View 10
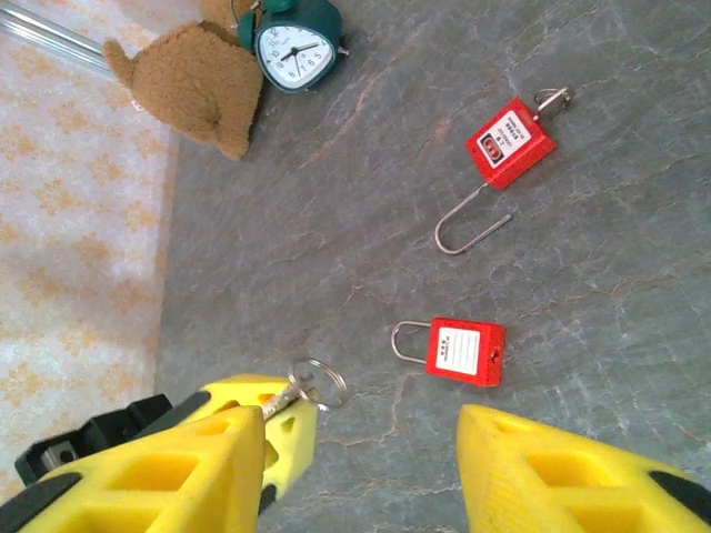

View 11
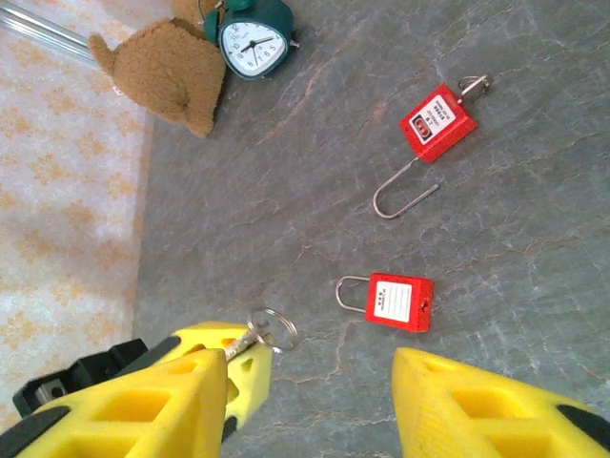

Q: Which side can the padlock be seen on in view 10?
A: right
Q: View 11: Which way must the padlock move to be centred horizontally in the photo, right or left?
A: left
